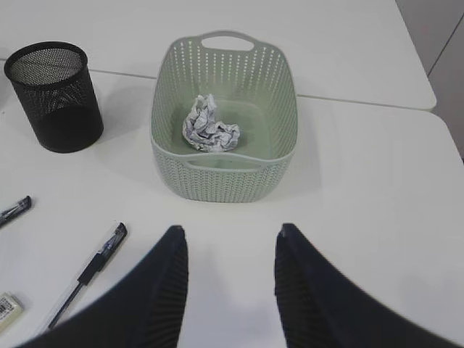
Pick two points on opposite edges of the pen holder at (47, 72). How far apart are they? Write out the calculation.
Actual size ~ 7.7 cm
Edges: (26, 112), (90, 80)
Size in pixels = sqrt((90 - 26)**2 + (112 - 80)**2) = 72 px
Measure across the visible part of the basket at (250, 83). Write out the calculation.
Actual size ~ 15.6 cm
Edges: (151, 117), (296, 117)
Size in pixels = 296 - 151 = 145 px
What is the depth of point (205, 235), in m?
0.378
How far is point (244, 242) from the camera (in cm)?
37.6
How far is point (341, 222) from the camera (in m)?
0.399
